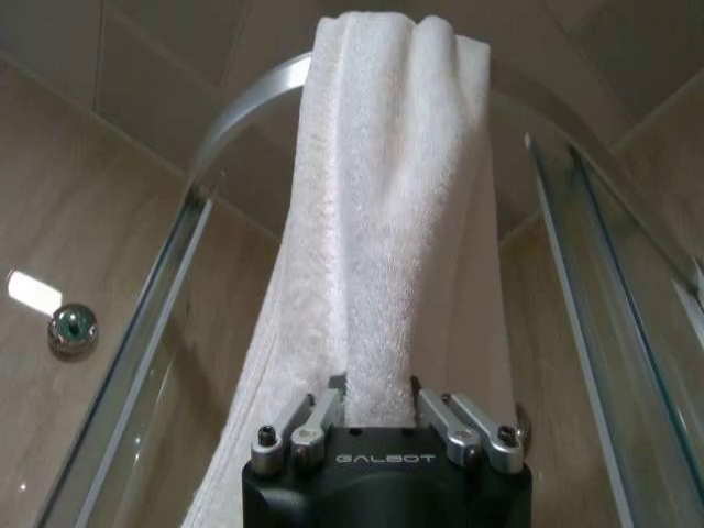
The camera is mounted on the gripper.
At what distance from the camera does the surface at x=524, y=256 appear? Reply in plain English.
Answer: The surface at x=524, y=256 has a depth from the camera of 107.3 cm.
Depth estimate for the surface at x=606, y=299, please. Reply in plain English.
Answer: The depth of the surface at x=606, y=299 is 41.5 cm.
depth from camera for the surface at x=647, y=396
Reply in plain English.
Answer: The surface at x=647, y=396 appears at a camera distance of 35.5 cm.
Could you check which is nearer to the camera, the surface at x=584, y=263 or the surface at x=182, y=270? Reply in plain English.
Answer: Depth-wise, of the surface at x=584, y=263 and the surface at x=182, y=270, the nearer is the surface at x=584, y=263.
